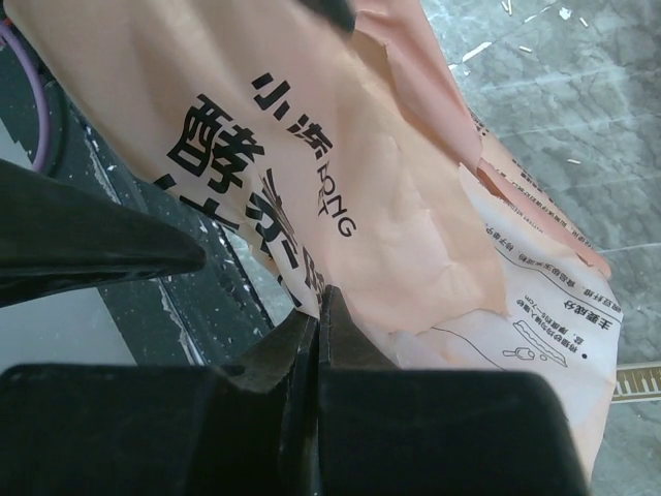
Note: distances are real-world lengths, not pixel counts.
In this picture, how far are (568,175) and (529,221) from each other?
3.99 inches

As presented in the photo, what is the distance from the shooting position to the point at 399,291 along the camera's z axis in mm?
156

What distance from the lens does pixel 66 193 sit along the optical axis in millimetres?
95

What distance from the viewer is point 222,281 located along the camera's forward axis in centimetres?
29.6

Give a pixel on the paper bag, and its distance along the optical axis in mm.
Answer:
[351,155], 139 mm

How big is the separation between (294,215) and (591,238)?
7.90 inches

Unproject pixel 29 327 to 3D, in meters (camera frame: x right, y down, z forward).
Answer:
(-0.262, 0.069, 0.340)

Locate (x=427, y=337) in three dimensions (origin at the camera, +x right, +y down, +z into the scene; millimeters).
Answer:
(36, 37, 163)

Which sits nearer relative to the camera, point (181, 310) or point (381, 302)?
point (381, 302)

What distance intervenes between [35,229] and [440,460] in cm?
8.4

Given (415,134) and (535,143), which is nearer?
(415,134)

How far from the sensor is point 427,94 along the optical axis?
13.5cm

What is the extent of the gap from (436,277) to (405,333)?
0.026 meters

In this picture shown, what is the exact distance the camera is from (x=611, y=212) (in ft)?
0.767

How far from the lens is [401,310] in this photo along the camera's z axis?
159 millimetres

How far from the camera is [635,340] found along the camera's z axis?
23.7 centimetres

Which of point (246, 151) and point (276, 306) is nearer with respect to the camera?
point (246, 151)

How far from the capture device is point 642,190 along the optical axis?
0.229 metres
